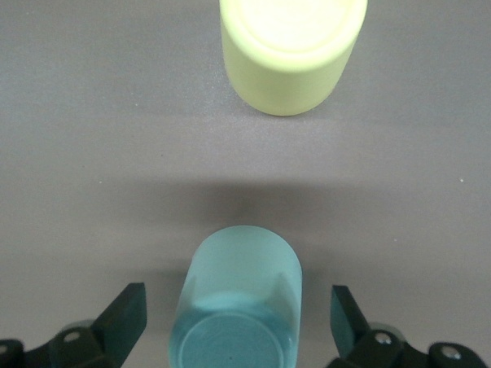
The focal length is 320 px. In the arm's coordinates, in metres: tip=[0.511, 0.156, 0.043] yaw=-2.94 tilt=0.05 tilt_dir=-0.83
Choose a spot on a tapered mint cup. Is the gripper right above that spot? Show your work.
Tapered mint cup: pixel (238, 303)
Spot straight below the gripper: (241, 293)
Error right in the image ≈ 0.001 m
Error up in the image ≈ 0.011 m (as if seen from straight overhead; perspective puts the point's pixel below the landing spot)
Image right, in the arm's axes = (cos(yaw), sin(yaw)) = (cos(-2.94), sin(-2.94)) = (-0.980, -0.200)
Image up, in the arm's axes = (-sin(yaw), cos(yaw)) = (0.200, -0.980)
Move = error right × image right + error up × image up = 0.001 × (-0.980, -0.200) + 0.011 × (0.200, -0.980) = (0.001, -0.011) m
New position = tip + move = (0.511, 0.156) + (0.001, -0.011) = (0.512, 0.145) m
Length of the move = √(0.001² + (-0.011)²) = 0.011 m
Lined up (within 0.02 m)? 0.011 < 0.02, so yes
